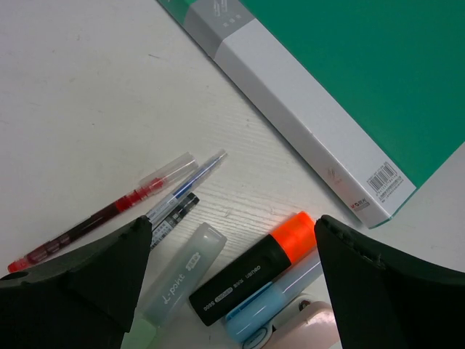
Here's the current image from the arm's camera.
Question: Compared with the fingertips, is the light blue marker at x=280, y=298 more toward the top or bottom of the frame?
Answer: bottom

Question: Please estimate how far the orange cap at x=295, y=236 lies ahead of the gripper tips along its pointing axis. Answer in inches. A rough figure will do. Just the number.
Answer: 1

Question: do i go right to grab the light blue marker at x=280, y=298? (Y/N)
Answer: Y

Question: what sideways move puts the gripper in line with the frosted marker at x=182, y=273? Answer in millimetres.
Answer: 34 to the left

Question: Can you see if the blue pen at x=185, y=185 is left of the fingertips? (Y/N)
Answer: Y

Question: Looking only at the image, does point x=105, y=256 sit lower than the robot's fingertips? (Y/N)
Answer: Y

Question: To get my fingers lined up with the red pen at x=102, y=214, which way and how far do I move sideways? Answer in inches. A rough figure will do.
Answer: 4 to the left

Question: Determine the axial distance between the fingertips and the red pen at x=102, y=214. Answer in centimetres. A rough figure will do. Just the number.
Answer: 3

